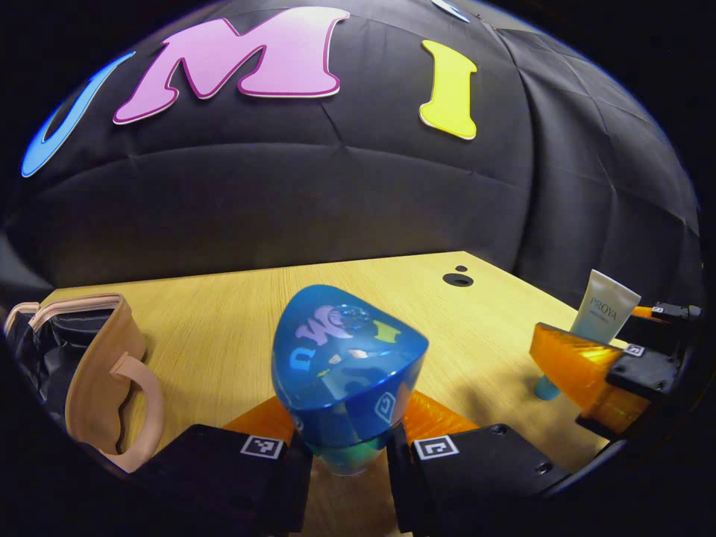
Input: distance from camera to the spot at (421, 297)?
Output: Approximately 0.335 metres.
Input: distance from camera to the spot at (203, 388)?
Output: Approximately 0.159 metres.
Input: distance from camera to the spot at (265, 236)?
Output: Approximately 0.347 metres.
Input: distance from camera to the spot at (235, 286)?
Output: Approximately 0.332 metres.
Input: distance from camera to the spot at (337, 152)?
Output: Approximately 0.310 metres.
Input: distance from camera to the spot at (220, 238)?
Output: Approximately 0.326 metres.
